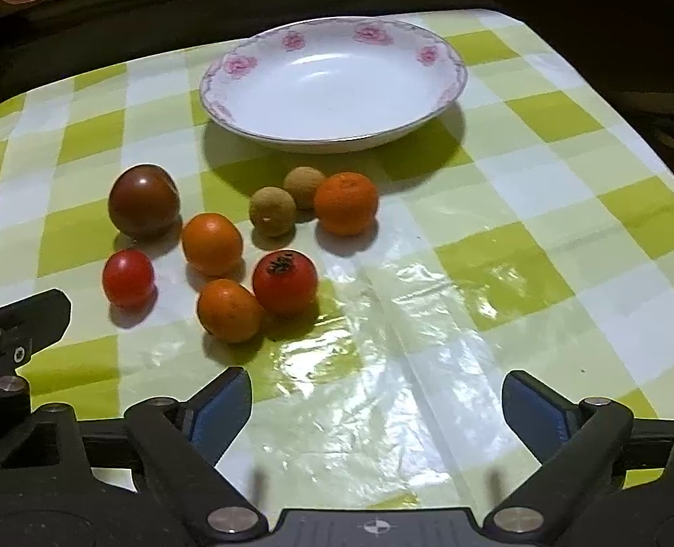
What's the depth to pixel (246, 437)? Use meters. 0.189
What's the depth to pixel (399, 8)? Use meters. 0.423
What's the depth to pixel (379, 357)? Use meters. 0.209
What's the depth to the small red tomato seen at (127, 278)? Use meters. 0.223
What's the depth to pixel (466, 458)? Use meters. 0.176
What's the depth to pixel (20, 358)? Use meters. 0.115
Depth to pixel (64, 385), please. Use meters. 0.205
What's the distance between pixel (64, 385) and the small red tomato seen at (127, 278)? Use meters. 0.062
